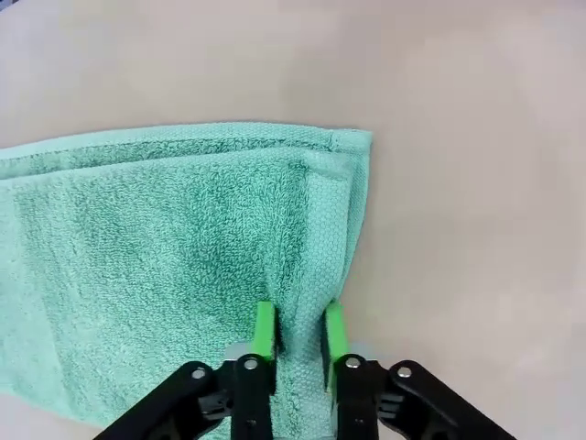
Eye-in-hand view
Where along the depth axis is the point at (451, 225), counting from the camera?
148 mm
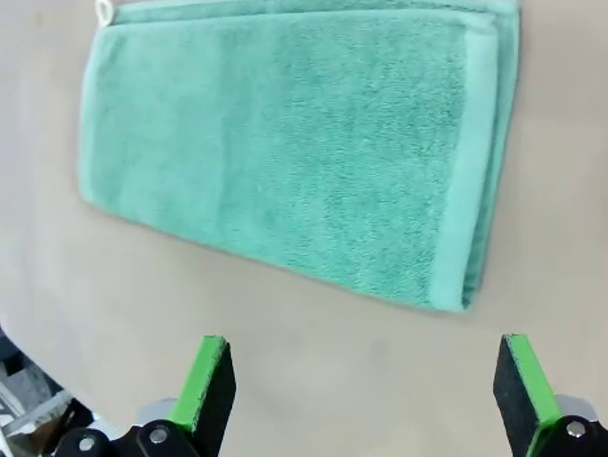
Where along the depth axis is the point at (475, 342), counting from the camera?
267 mm
